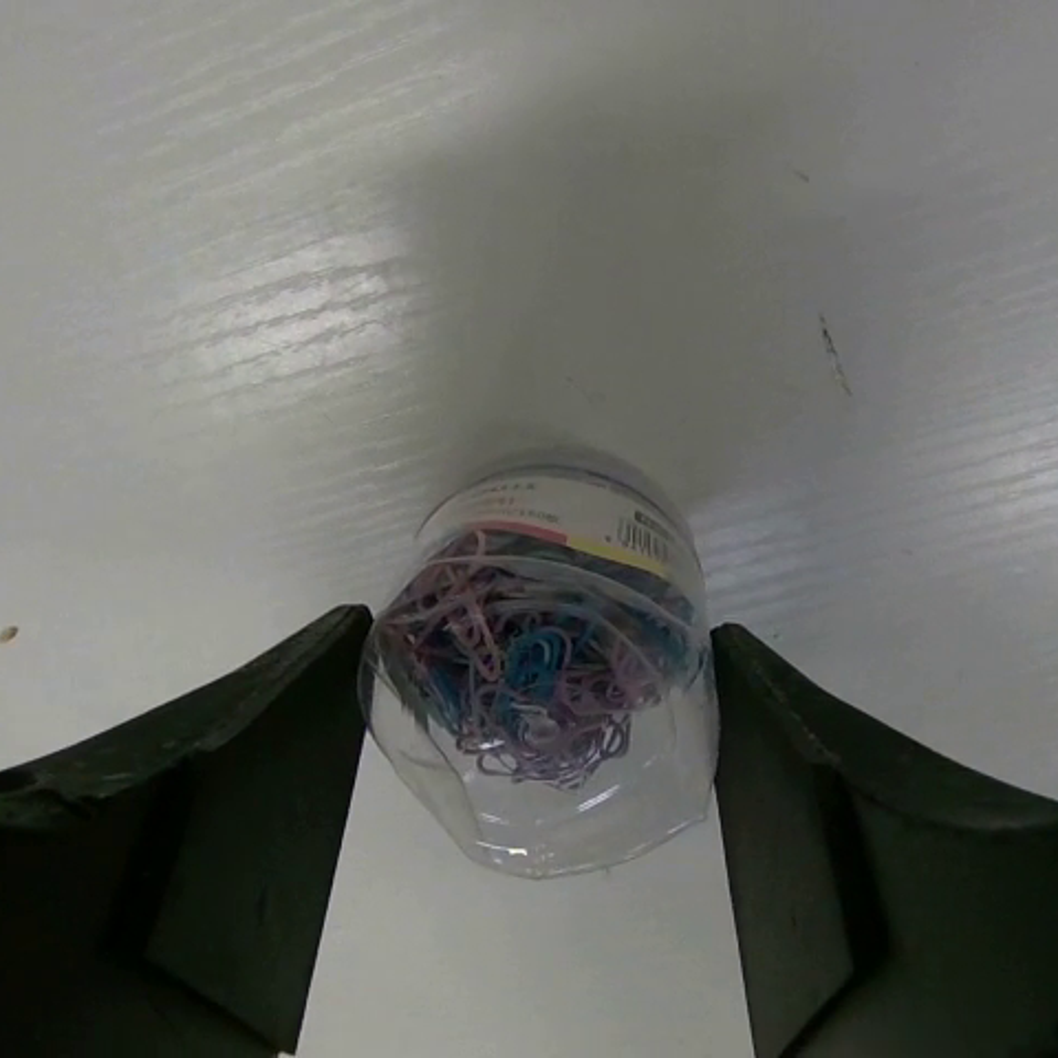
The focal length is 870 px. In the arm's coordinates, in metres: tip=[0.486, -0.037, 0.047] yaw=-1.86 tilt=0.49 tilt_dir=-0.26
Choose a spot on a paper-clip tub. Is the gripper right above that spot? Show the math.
Paper-clip tub: at (538, 684)
Where the gripper would land: (535, 633)
Error right in the image ≈ 0.002 m
Error up in the image ≈ 0.002 m
Image right, in the arm's axes = (cos(yaw), sin(yaw)) = (cos(-1.86), sin(-1.86)) = (-0.285, -0.958)
Image up, in the arm's axes = (-sin(yaw), cos(yaw)) = (0.958, -0.285)
Move = error right · image right + error up · image up = 0.002 · (-0.285, -0.958) + 0.002 · (0.958, -0.285) = (0.001, -0.002) m
New position = tip + move = (0.486, -0.037) + (0.001, -0.002) = (0.487, -0.039) m
Length of the move = √(0.001² + (-0.002)²) = 0.002 m
Lined up (within 0.02 m)? 0.002 < 0.02, so yes
